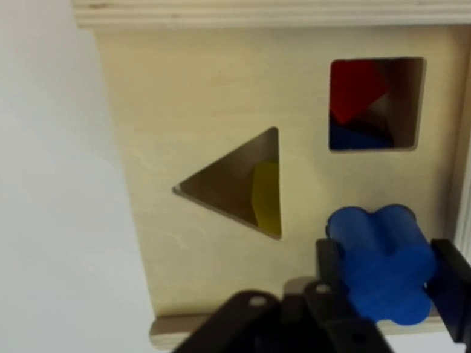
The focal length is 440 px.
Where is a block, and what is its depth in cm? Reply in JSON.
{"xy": [382, 265], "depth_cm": 15.4}
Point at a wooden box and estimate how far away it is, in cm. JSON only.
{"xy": [201, 78], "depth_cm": 15.1}
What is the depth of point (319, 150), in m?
0.168
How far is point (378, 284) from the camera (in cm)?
15.7
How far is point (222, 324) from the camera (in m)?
0.109
